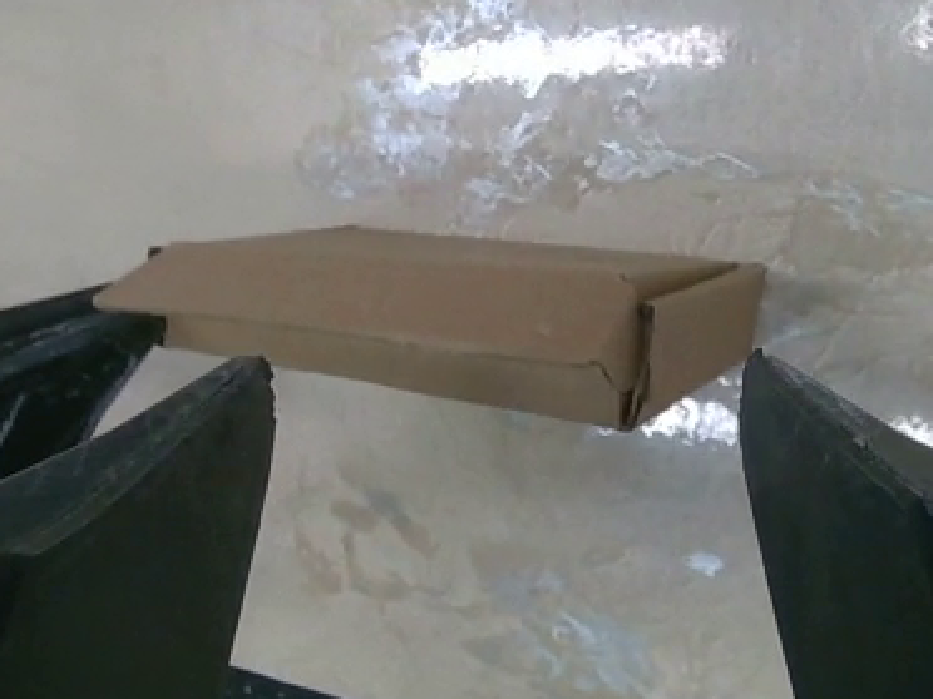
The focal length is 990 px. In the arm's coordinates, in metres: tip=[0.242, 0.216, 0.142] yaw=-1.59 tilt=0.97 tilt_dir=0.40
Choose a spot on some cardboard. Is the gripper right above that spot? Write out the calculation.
Cardboard: at (555, 331)
Going straight down, the gripper lands at: (627, 349)
Offset right in the image ~ -0.012 m
Offset up in the image ~ 0.003 m
Image right, in the arm's axes = (cos(yaw), sin(yaw)) = (cos(-1.59), sin(-1.59)) = (-0.019, -1.000)
Image up, in the arm's axes = (-sin(yaw), cos(yaw)) = (1.000, -0.019)
Move = offset right * image right + offset up * image up = -0.012 * (-0.019, -1.000) + 0.003 * (1.000, -0.019) = (0.003, 0.012) m
New position = tip + move = (0.242, 0.216) + (0.003, 0.012) = (0.245, 0.228) m
Distance to move = sqrt(0.003**2 + 0.012**2) = 0.012 m
Lined up (within 0.02 m)? 0.012 < 0.02, so yes
